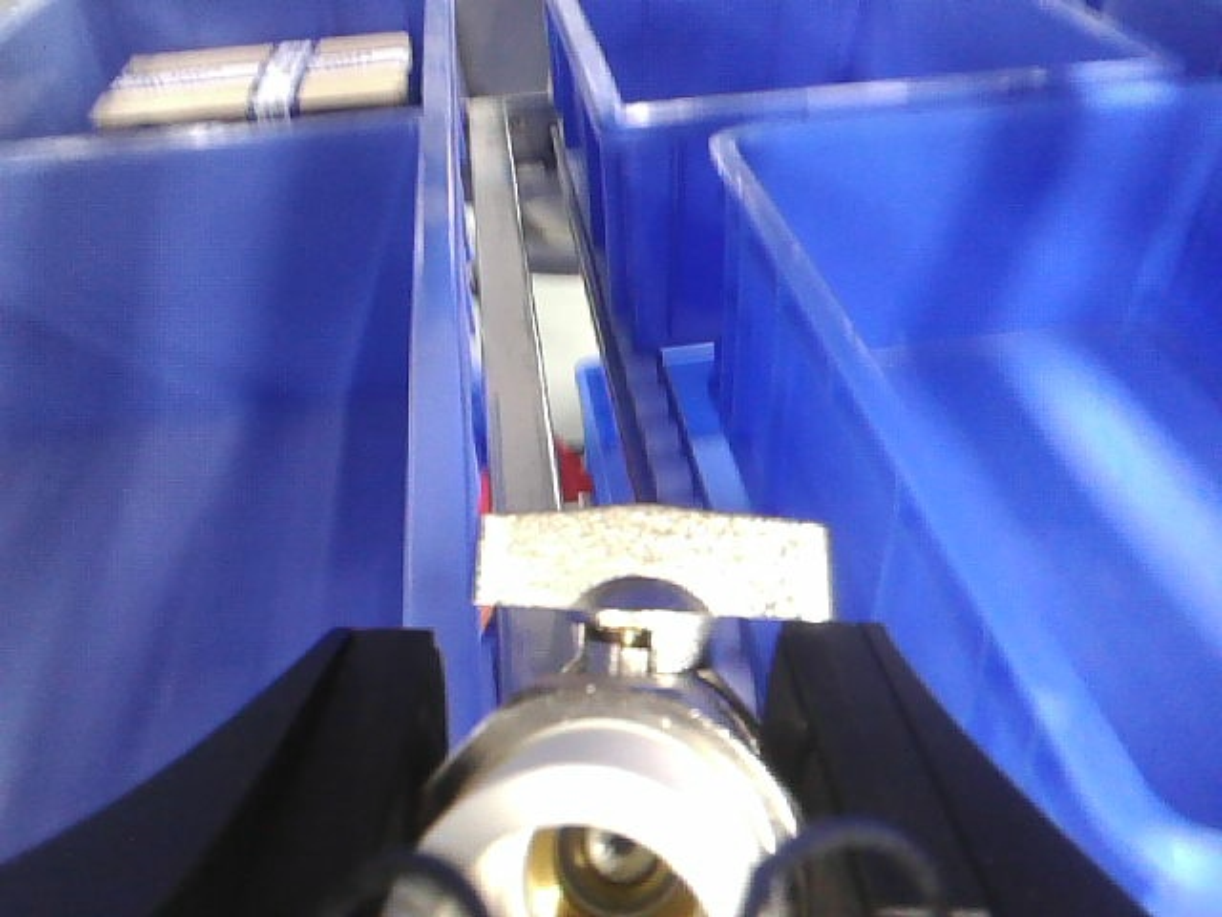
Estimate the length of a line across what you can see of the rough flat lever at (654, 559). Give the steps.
True span ≈ 4.8 cm
Edges: (479, 551), (830, 568)
Span in pixels = √((830 − 479)² + (568 − 551)²) = 351 px
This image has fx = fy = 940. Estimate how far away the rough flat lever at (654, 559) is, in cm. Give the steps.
Depth = focal length × true span ÷ span in pixels = 940 × 4.8 ÷ 351 = 12.9 cm
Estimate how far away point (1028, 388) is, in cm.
57.1
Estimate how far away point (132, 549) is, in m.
0.487
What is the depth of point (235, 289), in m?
0.522
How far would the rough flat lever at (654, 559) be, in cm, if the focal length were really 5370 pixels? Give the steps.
Depth = focal length × true span ÷ span in pixels = 5370 × 4.8 ÷ 351 = 73.4 cm
